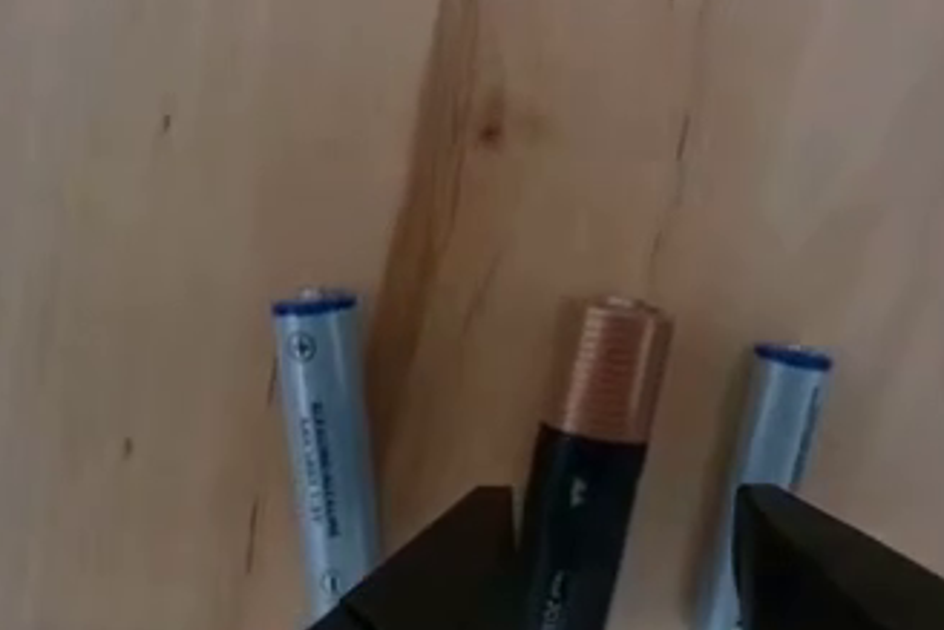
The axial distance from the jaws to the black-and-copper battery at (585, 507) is 5 mm.
